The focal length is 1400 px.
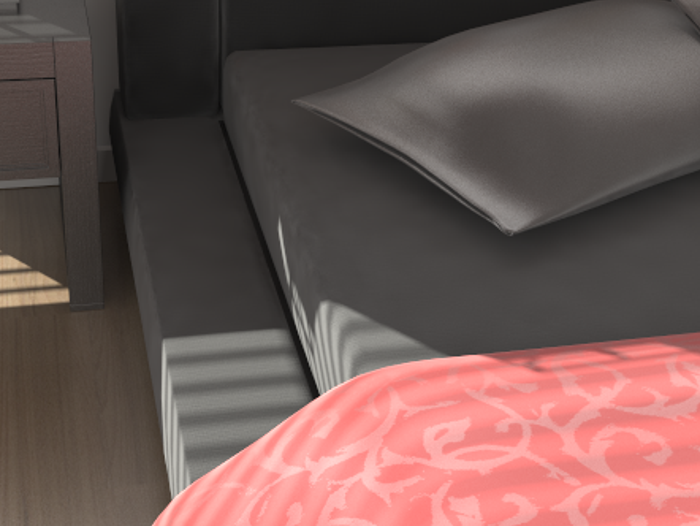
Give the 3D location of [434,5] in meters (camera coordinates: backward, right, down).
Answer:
(-2.25, 0.14, -0.42)

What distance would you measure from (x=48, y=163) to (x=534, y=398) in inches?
35.9

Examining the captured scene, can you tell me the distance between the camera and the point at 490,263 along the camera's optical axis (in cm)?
163

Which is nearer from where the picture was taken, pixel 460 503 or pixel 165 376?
pixel 460 503

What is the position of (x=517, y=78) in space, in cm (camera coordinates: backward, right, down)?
(-177, 21, -23)

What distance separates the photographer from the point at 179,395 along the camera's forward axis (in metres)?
1.59

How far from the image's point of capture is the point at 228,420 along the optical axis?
1550 millimetres

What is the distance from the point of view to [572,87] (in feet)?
5.82

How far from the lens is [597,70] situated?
1815mm

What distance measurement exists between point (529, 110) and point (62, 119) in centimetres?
65

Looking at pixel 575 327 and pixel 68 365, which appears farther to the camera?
pixel 68 365

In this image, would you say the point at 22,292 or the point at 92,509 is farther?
the point at 22,292

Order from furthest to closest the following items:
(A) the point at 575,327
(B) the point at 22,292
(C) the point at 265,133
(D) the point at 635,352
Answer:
(B) the point at 22,292 → (C) the point at 265,133 → (A) the point at 575,327 → (D) the point at 635,352

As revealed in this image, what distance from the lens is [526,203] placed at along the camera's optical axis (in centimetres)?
166

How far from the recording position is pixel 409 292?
1.56 m

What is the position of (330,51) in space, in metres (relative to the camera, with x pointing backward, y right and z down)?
(-2.20, -0.03, -0.33)

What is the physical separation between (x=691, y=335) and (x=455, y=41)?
0.59 metres

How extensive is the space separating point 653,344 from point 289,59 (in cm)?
93

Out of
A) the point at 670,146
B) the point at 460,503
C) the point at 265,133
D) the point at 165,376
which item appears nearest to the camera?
the point at 460,503

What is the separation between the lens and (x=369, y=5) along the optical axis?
2.23 meters

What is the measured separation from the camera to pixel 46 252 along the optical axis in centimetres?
224

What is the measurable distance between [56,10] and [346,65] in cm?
45

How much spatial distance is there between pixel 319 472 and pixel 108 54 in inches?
49.6
